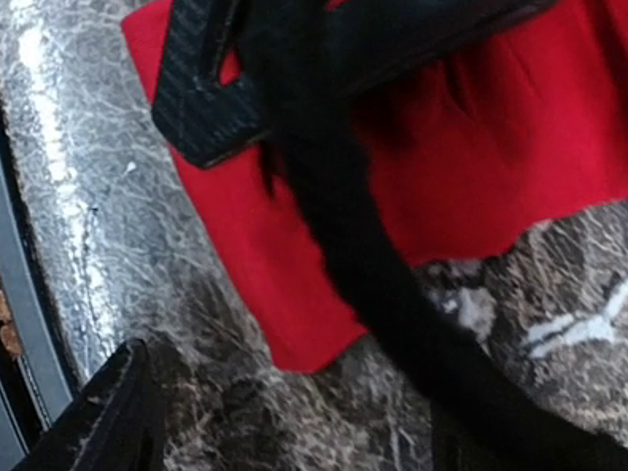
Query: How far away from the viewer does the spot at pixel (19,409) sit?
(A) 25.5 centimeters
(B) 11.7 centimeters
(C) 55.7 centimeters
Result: B
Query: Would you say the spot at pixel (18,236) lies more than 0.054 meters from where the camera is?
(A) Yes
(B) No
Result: A
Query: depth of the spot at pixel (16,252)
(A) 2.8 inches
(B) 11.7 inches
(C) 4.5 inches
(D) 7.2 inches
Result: C
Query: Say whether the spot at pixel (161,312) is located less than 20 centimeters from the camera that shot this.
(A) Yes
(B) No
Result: A
